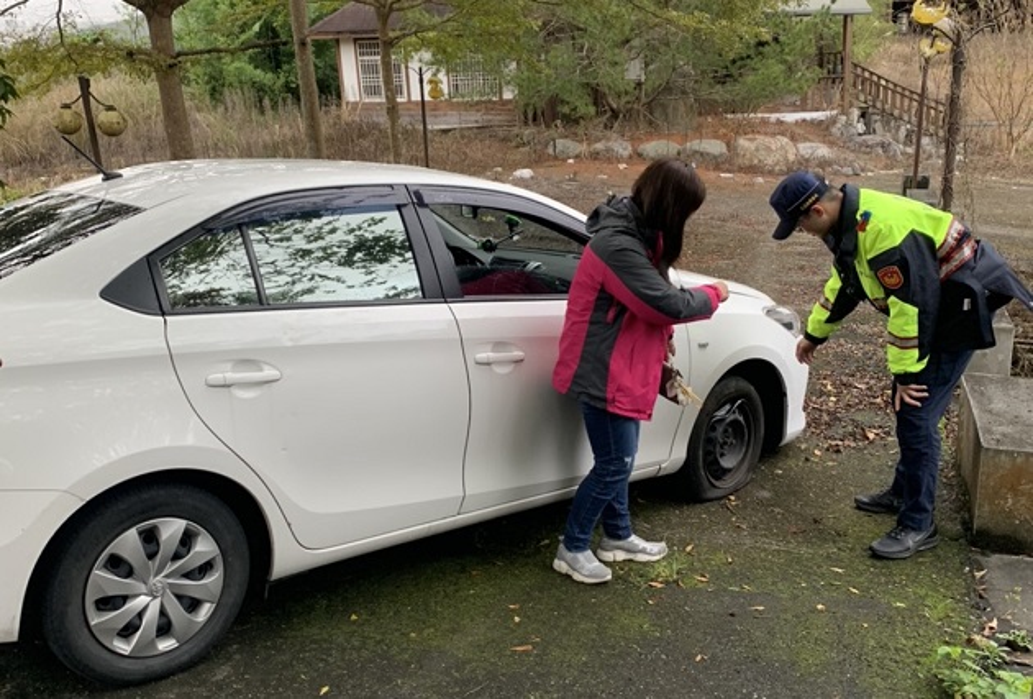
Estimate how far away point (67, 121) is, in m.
7.312
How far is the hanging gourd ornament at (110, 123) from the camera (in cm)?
741.6
